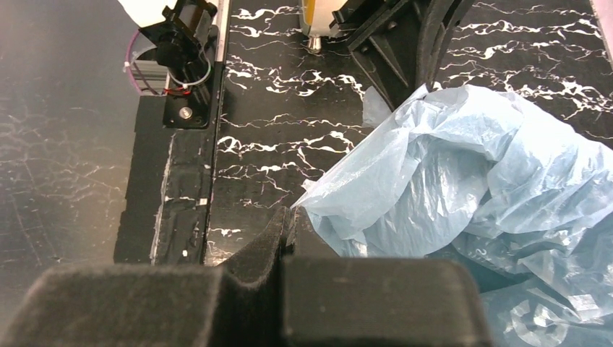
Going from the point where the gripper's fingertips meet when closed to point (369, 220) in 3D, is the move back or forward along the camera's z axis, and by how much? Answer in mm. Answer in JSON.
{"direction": "forward", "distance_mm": 35}

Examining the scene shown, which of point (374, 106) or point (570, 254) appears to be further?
point (374, 106)

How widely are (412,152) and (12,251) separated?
528 mm

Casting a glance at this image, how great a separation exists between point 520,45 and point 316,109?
1.353 ft

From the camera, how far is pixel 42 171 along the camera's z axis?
455mm

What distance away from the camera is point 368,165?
17.7cm

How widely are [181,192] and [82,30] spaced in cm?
35.0

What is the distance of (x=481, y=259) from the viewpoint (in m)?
0.269

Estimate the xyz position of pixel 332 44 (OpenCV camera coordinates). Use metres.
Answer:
(0.046, -0.234, 0.552)

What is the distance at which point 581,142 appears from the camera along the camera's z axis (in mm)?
196

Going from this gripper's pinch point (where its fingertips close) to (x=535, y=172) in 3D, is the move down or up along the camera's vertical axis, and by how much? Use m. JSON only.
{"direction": "up", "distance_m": 0.020}

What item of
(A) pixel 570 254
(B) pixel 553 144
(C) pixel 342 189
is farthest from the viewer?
(A) pixel 570 254

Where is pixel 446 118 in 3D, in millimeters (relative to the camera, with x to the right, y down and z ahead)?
(84, -35, 189)

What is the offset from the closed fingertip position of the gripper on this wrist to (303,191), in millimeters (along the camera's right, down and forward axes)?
(2, 4, 318)

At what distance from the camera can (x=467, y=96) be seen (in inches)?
7.54

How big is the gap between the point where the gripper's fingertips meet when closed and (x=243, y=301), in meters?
0.104

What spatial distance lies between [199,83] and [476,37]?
50.6 centimetres

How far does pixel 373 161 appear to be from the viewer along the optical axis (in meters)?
0.178

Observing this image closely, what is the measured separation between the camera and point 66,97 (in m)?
0.493

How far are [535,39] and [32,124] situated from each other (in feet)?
2.880

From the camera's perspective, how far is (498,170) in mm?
206

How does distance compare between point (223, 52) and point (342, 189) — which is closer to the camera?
point (342, 189)

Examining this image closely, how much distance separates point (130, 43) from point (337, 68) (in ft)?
1.168

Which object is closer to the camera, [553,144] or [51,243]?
[553,144]

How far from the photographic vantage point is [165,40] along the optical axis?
0.395 m

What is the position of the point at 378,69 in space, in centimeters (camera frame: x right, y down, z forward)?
(5.8, -8.7, 25.5)

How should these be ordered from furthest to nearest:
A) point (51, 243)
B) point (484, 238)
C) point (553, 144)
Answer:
point (51, 243) → point (484, 238) → point (553, 144)
